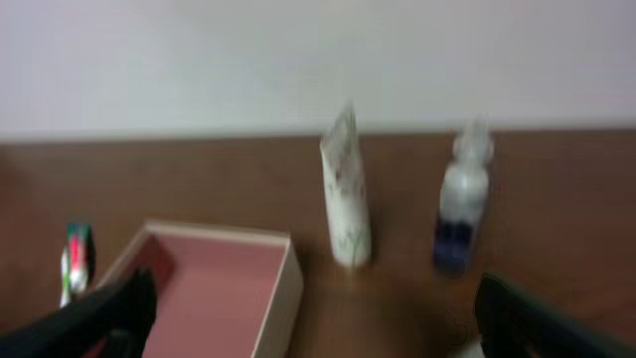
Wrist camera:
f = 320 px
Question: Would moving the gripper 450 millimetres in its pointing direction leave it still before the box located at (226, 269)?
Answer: Nope.

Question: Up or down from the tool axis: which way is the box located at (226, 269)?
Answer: Down.

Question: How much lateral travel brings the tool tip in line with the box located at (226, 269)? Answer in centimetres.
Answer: 11.8 centimetres to the left.

